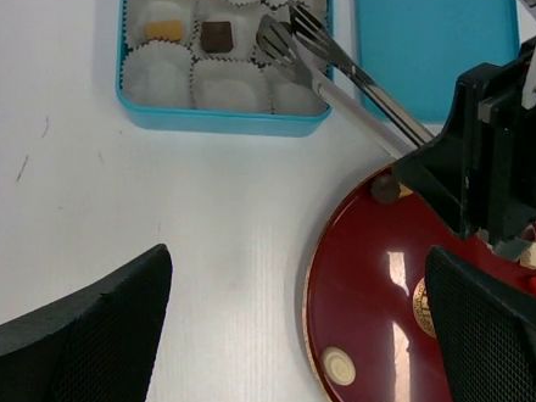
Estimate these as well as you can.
[request] If you kept only the pixel columns with index above width / 2, would the part of the blue box @ (180, 119) still be visible?
[reply] No.
[request] In a horizontally flipped print of this photo, which half, right or left, should you tell a friend to check for the blue lid?
[reply] Left.
[request] Suppose a robot must pull the blue lid, not push it, so it ends up further off-centre in the image. Which side of the blue lid should the gripper hold, right or left?
[reply] Right.
